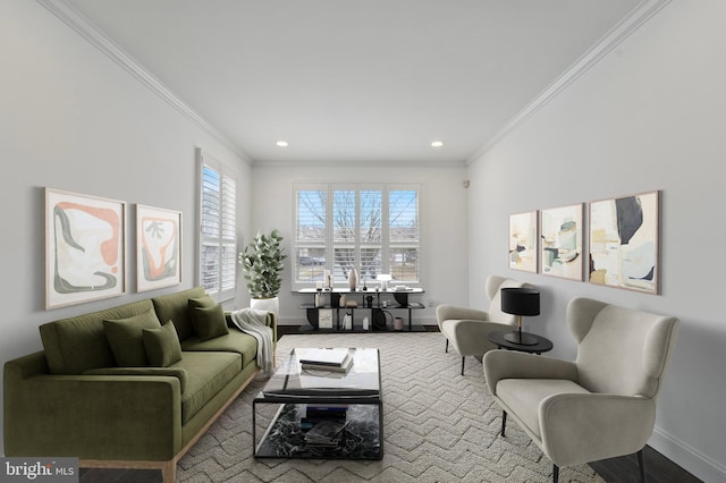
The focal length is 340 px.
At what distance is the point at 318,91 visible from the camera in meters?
3.46

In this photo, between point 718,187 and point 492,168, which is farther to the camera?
point 492,168

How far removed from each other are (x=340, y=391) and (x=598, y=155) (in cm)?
283

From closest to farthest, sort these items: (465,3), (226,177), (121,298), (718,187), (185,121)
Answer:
1. (718,187)
2. (465,3)
3. (121,298)
4. (185,121)
5. (226,177)

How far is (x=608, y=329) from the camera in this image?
7.74ft

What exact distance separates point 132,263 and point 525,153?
14.4 ft

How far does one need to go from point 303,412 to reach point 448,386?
1.52m

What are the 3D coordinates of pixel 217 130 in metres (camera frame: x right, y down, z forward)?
(-2.02, -1.53, 4.64)

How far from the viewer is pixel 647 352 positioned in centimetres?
189

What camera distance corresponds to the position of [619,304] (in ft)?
8.58

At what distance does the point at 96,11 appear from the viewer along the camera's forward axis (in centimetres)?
236

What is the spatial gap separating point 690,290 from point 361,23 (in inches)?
111

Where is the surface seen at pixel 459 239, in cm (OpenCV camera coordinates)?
(180, -3, 623)

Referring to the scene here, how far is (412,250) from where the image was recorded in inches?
245

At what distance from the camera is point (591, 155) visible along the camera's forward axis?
291 cm

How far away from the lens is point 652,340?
1.87 metres

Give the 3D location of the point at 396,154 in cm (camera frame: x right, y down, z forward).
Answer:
(58, -150, 579)

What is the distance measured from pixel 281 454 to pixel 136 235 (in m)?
2.27

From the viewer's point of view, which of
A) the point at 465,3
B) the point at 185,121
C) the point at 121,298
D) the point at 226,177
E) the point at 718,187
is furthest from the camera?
the point at 226,177

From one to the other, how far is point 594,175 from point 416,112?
6.61 feet

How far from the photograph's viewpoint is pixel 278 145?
529 cm

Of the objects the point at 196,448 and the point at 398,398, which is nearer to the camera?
the point at 196,448

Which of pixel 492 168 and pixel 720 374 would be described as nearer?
pixel 720 374
